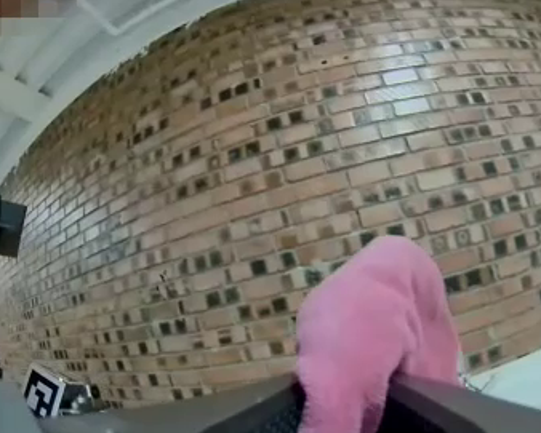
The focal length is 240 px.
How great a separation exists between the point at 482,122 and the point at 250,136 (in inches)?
29.11

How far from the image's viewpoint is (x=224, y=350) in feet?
2.312

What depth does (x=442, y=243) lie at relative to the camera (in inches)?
20.96

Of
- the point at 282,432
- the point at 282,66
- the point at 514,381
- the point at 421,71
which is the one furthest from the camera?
the point at 282,66

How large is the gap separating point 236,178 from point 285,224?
8.69 inches

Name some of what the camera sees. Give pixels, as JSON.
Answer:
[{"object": "cloth", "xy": [372, 349]}]

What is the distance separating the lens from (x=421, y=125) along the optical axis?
23.93 inches

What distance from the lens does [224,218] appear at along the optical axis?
76.7cm

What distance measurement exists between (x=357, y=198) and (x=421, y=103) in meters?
0.379

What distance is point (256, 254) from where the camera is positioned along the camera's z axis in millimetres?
711

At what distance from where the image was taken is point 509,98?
0.515m

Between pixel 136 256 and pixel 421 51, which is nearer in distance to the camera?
pixel 421 51

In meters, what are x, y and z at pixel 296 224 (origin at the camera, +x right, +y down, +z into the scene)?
(0.073, 0.022, 0.684)

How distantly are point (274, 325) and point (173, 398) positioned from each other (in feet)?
1.708

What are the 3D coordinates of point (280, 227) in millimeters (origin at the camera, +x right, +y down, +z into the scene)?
(29, 32, 699)

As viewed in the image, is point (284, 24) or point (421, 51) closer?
point (421, 51)

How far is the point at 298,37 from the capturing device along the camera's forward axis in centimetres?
81.4

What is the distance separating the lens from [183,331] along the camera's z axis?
2.516ft
